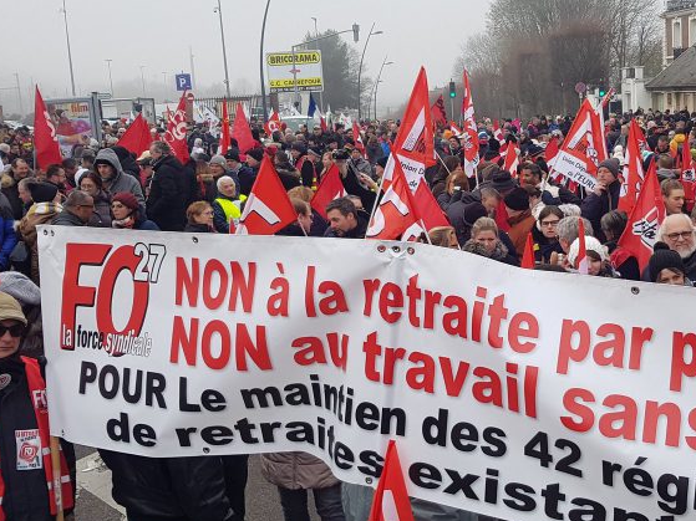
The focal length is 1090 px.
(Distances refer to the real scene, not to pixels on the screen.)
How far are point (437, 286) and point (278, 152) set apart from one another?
492 inches

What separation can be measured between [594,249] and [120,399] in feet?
11.9

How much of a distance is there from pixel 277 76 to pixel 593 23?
23.0 metres

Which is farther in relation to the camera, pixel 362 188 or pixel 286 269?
pixel 362 188

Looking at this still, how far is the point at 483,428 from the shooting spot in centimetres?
334

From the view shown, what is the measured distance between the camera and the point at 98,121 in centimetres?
2866

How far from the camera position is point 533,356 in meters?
3.26

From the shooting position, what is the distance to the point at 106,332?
385cm

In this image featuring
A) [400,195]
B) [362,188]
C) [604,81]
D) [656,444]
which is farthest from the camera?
[604,81]

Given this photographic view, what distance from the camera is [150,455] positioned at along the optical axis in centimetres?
380

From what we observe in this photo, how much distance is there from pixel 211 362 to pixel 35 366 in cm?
73

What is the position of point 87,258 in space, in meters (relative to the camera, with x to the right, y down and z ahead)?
(-0.91, -0.01, 3.87)

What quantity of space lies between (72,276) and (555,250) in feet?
15.8

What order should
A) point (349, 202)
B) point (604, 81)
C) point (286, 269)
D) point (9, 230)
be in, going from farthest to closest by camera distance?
point (604, 81) → point (9, 230) → point (349, 202) → point (286, 269)

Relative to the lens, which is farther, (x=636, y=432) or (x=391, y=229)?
(x=391, y=229)

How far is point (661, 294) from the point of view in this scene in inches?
122

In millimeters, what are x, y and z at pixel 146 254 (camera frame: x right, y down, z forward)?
(-698, -21, 3829)

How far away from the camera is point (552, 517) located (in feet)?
10.7

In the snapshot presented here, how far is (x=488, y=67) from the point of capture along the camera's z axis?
7717cm

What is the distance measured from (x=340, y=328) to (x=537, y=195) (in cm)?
691

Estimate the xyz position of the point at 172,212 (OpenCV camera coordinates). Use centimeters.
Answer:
(-175, -49, 1101)

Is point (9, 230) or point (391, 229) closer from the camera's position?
point (391, 229)

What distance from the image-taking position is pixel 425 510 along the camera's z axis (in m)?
3.82
